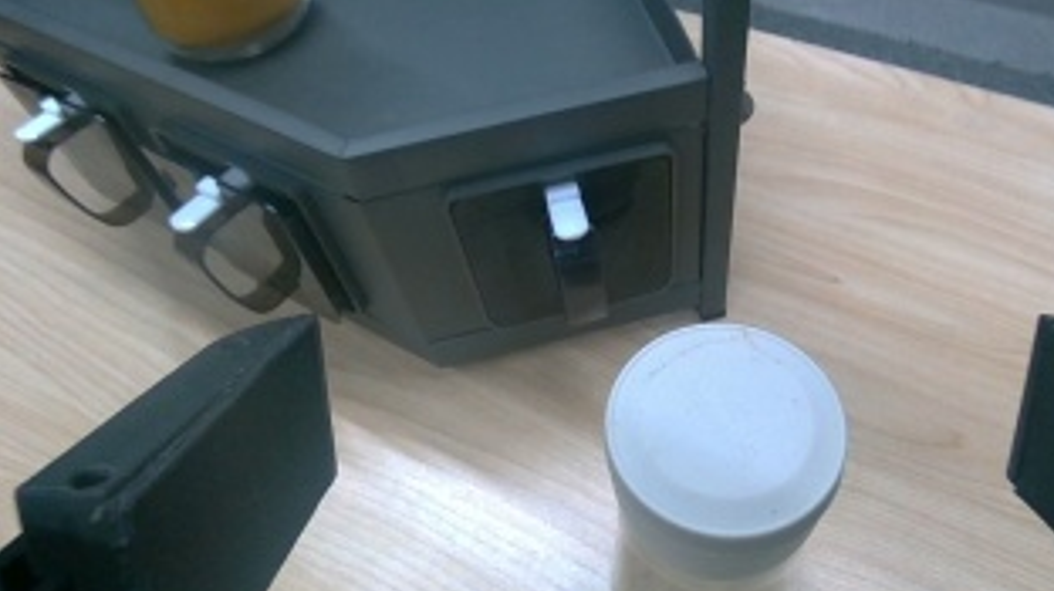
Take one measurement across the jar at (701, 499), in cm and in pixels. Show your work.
Actual size ≈ 6.0 cm
Opposite edges: (619, 499), (829, 499)
Size in pixels = 829 - 619 = 210 px
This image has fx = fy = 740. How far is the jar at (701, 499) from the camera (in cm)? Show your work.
Depth = focal length · actual size / size in pixels = 740 · 6.0 / 210 = 21.1 cm
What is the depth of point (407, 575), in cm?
35.4
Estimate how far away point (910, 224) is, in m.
0.472
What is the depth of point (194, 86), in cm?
33.3
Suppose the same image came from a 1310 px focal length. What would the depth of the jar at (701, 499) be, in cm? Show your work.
Depth = focal length · actual size / size in pixels = 1310 · 6.0 / 210 = 37.4 cm
